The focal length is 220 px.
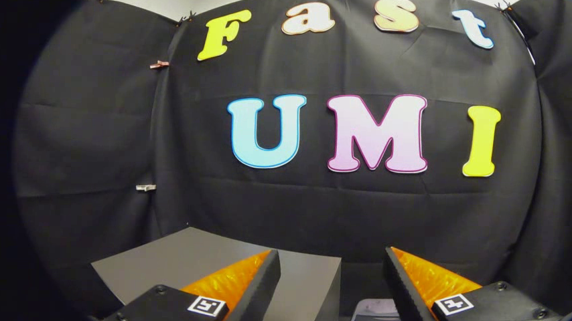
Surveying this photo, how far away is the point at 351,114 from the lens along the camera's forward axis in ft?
2.354

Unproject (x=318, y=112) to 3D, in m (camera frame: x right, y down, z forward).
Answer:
(0.110, -0.197, 0.753)

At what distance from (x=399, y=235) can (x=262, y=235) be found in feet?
1.768

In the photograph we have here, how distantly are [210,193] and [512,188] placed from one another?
1.288 m

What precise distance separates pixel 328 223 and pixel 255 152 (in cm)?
40.7

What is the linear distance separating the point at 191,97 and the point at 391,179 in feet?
3.095

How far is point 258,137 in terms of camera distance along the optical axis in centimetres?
82.7

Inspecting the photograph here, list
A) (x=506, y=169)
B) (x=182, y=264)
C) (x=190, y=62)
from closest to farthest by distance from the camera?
(x=182, y=264) → (x=506, y=169) → (x=190, y=62)

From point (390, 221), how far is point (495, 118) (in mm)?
639

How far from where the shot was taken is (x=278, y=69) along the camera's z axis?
2.604 ft

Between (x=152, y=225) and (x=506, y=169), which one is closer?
(x=506, y=169)

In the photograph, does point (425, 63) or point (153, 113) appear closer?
point (425, 63)

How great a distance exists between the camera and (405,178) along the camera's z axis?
0.672 metres

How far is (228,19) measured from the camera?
869mm

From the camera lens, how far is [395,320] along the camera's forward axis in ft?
1.133

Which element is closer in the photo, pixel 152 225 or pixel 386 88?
pixel 386 88

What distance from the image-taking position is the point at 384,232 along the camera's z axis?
2.295 ft

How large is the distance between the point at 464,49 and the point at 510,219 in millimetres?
870

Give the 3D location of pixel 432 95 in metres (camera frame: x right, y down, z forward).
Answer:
(0.508, -0.276, 0.626)

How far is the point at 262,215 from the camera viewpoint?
840 millimetres

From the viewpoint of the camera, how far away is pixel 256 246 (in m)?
0.449

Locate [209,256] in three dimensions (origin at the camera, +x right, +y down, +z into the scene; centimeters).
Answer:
(-16.2, 21.3, 38.2)

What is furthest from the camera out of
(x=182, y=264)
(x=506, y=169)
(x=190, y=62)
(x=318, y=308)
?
(x=190, y=62)
